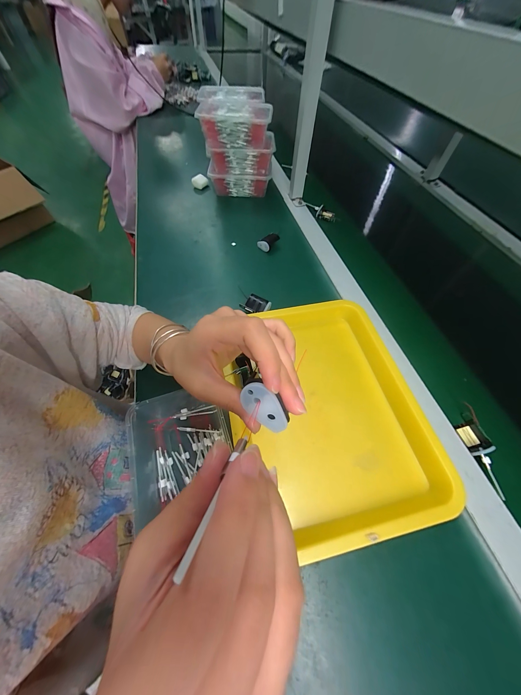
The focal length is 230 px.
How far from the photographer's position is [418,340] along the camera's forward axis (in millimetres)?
471

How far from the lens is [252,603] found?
0.07 meters

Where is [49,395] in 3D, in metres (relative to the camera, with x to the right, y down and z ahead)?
(-0.203, 0.046, 0.219)

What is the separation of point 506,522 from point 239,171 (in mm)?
801

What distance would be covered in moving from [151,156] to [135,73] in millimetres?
404

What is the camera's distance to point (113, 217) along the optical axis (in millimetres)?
1691

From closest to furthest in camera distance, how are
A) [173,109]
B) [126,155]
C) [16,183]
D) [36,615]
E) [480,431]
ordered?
1. [36,615]
2. [480,431]
3. [173,109]
4. [126,155]
5. [16,183]

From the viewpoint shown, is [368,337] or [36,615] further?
[368,337]

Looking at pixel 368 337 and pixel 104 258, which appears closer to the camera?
pixel 368 337

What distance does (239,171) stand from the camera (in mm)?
575

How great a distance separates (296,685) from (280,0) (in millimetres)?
1140

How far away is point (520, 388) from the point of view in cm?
56.0

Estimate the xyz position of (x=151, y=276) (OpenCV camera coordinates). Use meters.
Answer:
(-0.246, -0.161, 0.515)

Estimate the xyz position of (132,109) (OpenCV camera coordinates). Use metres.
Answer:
(-0.474, -0.878, 0.844)

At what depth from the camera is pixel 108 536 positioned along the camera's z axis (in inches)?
9.32

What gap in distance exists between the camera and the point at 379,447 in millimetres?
310

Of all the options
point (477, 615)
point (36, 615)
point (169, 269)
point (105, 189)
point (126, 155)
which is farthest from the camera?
point (105, 189)

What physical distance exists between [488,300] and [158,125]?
1.26 meters

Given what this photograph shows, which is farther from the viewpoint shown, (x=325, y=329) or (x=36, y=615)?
(x=325, y=329)

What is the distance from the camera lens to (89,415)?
257 millimetres

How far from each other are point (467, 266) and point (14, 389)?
36.54 inches

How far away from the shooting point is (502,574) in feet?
0.82

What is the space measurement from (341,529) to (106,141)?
1509mm
